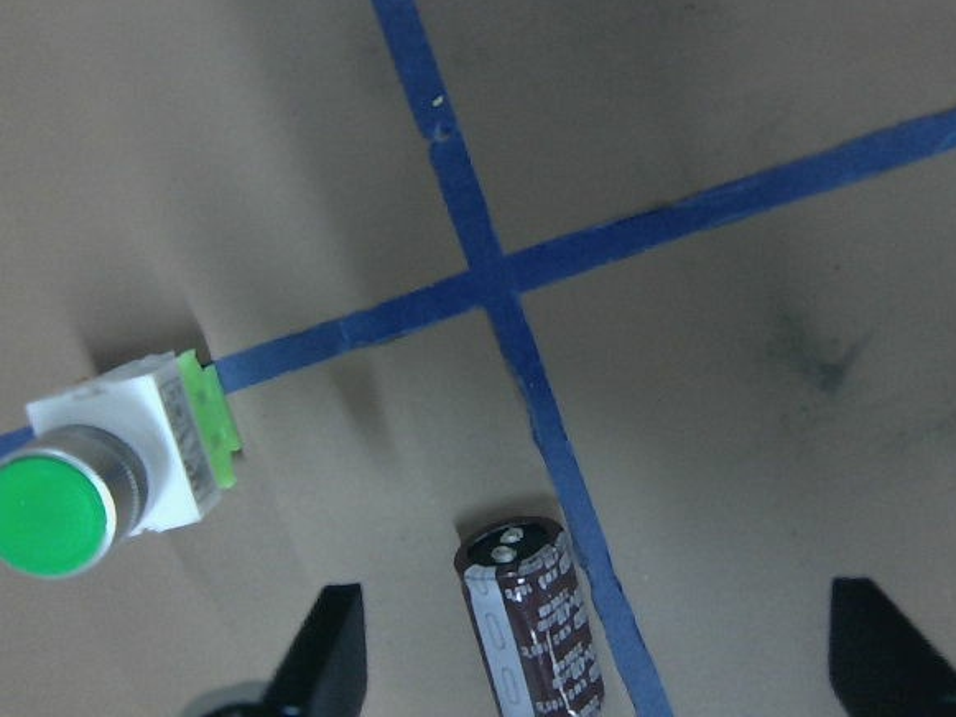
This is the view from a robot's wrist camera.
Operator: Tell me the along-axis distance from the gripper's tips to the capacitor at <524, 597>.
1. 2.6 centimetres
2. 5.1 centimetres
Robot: 1.
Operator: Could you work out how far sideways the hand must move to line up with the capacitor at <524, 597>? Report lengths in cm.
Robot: Left by 1.4 centimetres.
